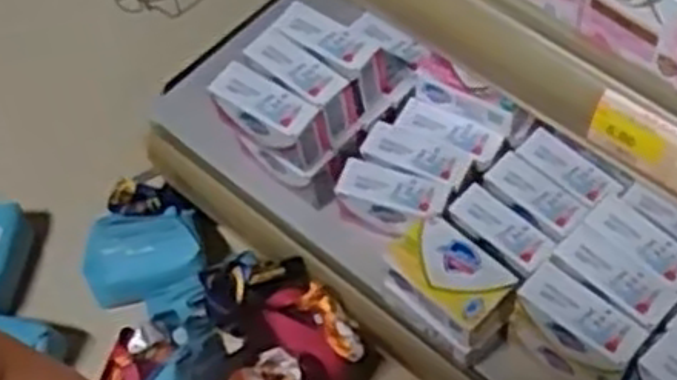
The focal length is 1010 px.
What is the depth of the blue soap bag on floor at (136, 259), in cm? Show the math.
Opposite edges: (82, 261), (205, 261)
Real span ≈ 12.6 cm
Span in pixels = 205 - 82 = 123 px
Distance = focal length × real span / span in pixels = 1010 × 12.6 / 123 = 103.5 cm
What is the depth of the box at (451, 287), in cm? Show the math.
Opposite edges: (392, 240), (502, 327)
Real span ≈ 11.7 cm
Span in pixels = √((502 - 392)² + (327 - 240)²) = 140 px
Distance = focal length × real span / span in pixels = 1010 × 11.7 / 140 = 84.4 cm
